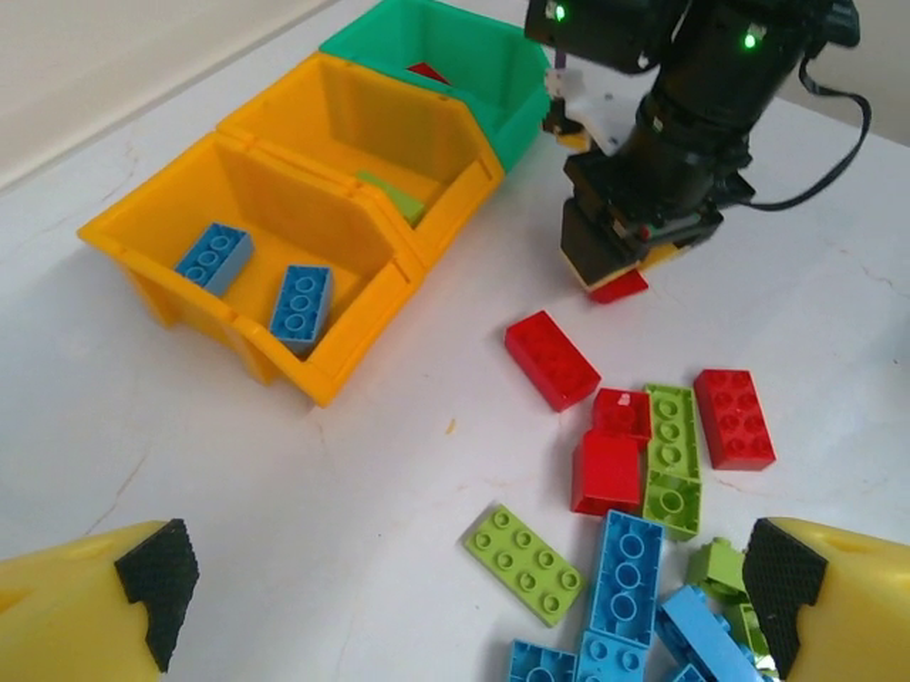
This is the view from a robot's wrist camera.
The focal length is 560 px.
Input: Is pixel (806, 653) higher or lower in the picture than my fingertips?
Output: lower
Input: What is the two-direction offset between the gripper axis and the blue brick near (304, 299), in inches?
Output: left by 4.2; down by 2.7
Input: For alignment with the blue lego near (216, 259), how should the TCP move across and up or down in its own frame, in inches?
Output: left by 6.9; down by 1.9
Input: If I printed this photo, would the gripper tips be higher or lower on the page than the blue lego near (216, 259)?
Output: lower
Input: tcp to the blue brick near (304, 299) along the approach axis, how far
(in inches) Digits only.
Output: 11.3
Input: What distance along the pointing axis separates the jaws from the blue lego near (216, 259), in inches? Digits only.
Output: 12.3
